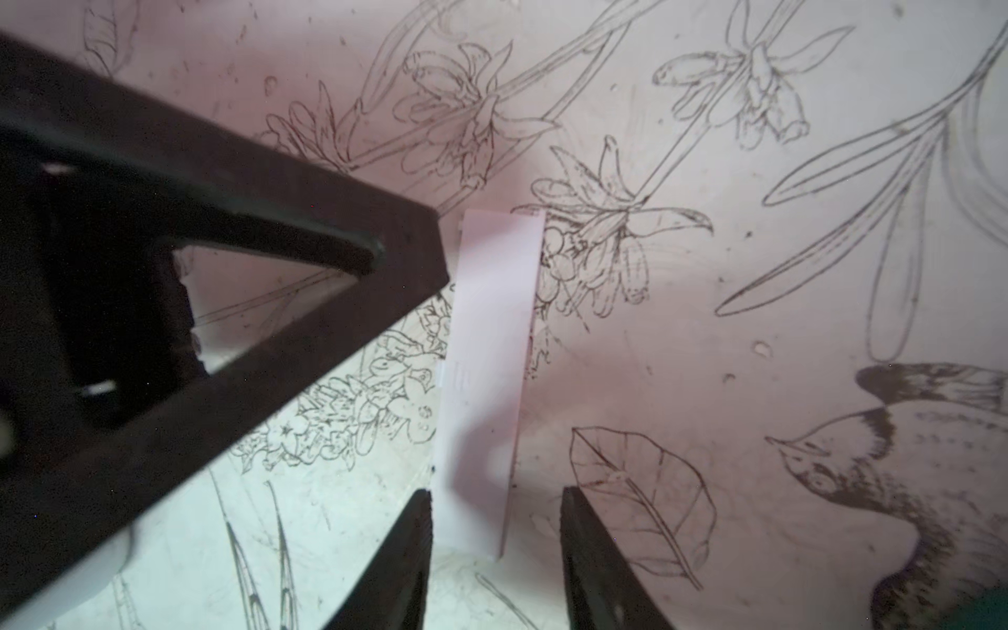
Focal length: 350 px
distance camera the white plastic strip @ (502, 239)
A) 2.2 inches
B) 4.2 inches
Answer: B
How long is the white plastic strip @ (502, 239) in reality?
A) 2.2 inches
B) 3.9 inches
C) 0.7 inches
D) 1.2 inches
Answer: B
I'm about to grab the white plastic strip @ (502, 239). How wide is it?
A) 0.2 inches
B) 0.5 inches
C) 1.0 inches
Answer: C
